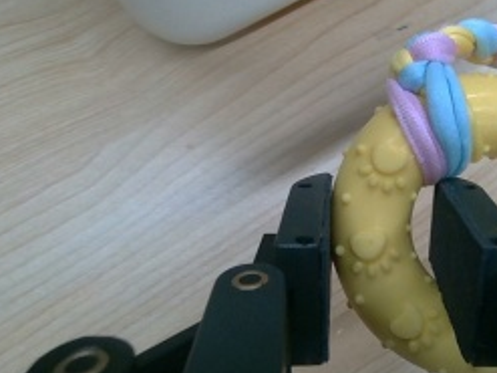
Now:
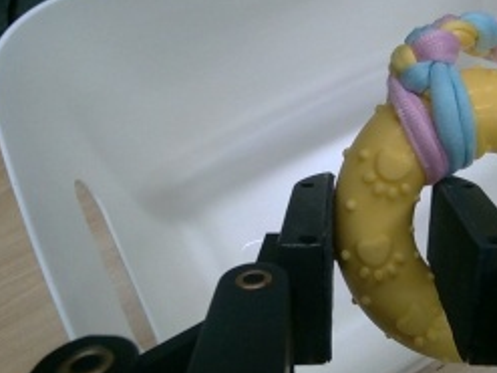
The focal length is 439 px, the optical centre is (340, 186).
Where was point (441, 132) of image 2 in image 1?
moved
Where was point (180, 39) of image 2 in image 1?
out of view
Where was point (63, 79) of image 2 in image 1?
out of view
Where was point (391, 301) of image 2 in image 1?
moved
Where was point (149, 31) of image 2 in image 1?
out of view
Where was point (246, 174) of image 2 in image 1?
out of view
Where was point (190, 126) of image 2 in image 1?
out of view
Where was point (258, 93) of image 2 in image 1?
out of view
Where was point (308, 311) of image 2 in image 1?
on the gripper
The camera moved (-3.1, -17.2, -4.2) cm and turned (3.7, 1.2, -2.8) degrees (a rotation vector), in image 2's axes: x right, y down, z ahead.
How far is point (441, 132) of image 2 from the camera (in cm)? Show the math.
Match in image 1: it moved, so can't triangulate
Depth by eye: about 7.8 cm
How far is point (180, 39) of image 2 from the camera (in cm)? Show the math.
Match in image 1: out of view, so can't triangulate
Depth by eye: about 21.1 cm
